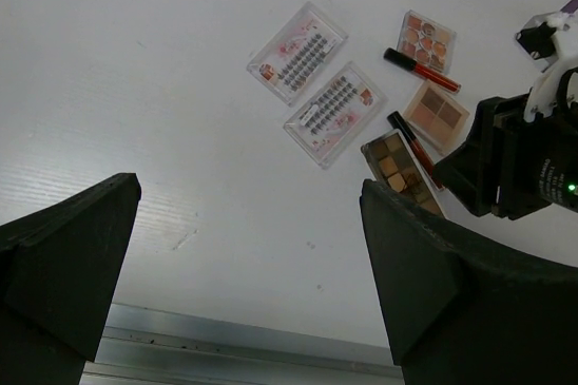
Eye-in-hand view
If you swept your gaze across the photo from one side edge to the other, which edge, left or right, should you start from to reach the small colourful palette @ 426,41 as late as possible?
left
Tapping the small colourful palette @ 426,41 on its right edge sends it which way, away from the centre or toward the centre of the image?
toward the centre
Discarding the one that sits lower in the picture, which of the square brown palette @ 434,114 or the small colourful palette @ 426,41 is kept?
the small colourful palette
